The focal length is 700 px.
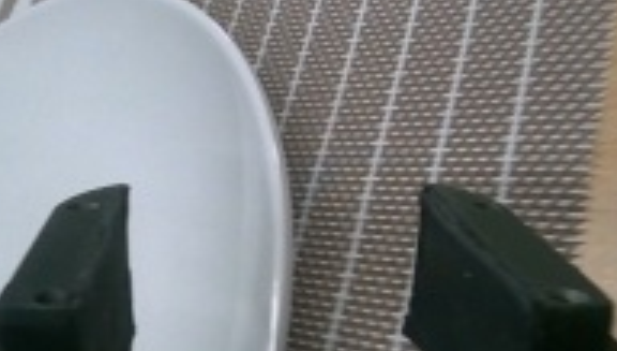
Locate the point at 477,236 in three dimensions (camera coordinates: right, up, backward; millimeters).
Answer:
(19, -7, -85)

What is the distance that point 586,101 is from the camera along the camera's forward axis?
0.123 m

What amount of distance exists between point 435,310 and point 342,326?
0.119ft

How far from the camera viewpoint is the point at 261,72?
0.547ft

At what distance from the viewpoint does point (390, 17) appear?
0.504 feet

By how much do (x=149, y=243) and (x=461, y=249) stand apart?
88 mm

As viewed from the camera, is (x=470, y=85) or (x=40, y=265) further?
(x=470, y=85)

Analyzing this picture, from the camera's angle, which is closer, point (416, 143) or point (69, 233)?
point (69, 233)

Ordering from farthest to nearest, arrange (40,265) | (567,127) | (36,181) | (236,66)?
(36,181) > (236,66) > (567,127) > (40,265)

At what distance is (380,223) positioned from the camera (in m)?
0.132

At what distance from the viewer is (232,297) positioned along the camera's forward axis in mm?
131

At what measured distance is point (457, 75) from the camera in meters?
0.138

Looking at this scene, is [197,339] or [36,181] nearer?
[197,339]

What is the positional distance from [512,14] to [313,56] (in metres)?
0.043

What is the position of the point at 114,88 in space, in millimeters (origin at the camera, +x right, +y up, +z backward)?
(-52, 23, -181)

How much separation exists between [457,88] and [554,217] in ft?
0.107

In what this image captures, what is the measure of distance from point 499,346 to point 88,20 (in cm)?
15.1

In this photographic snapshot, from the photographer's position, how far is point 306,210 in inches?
5.58

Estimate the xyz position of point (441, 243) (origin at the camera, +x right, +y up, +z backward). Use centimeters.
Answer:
(1.6, -0.9, -9.0)

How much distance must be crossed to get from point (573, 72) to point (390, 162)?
0.035 m

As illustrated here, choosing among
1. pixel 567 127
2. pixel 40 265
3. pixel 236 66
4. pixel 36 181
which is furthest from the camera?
pixel 36 181

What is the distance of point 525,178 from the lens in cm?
12.2

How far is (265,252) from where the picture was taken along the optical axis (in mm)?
123
